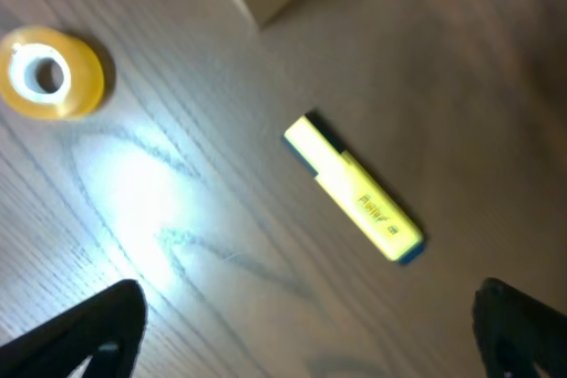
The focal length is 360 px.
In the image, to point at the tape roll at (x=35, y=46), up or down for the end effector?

up

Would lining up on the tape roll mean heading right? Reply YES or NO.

NO.

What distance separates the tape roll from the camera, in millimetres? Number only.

211

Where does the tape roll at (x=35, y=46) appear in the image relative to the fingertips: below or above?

Above.

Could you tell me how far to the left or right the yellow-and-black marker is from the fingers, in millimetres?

25 right

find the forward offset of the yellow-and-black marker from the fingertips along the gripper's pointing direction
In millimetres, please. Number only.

128

